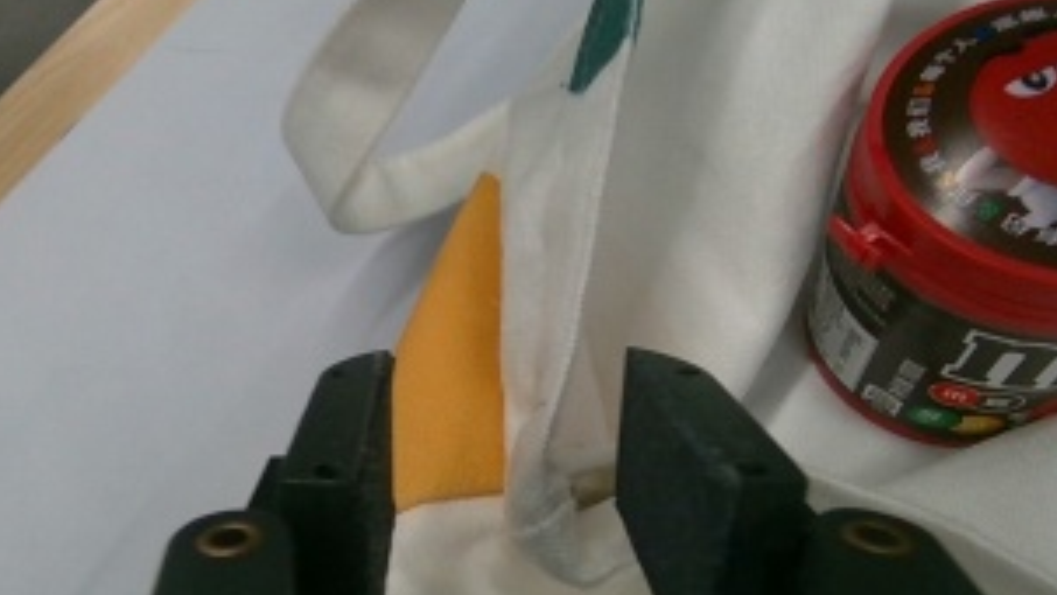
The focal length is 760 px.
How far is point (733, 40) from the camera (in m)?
0.166
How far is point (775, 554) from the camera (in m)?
0.073
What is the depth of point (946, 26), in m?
0.140
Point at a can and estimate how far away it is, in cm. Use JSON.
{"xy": [988, 309], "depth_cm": 12.7}
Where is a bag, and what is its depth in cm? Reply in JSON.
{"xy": [638, 176], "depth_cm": 17.7}
